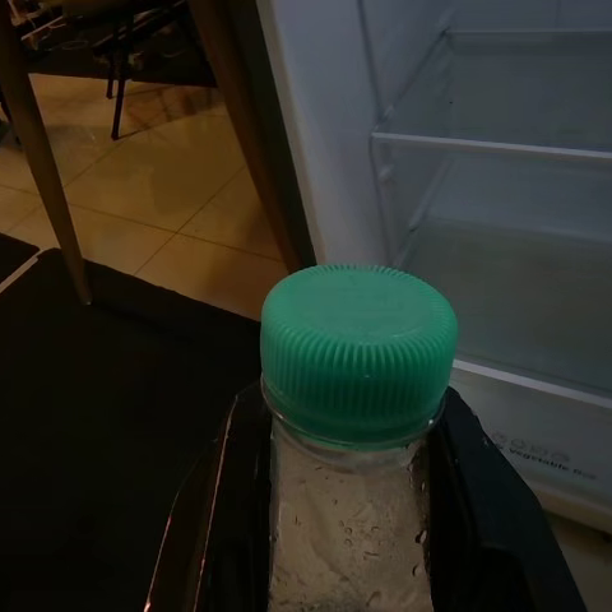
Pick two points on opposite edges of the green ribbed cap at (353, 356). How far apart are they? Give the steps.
Real span: about 2.7 cm
Edge pixels: (262, 356), (453, 356)
Span in the image = 453 - 262 = 191 px
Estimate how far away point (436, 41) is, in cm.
61.6
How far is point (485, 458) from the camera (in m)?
0.071
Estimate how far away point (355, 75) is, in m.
0.472
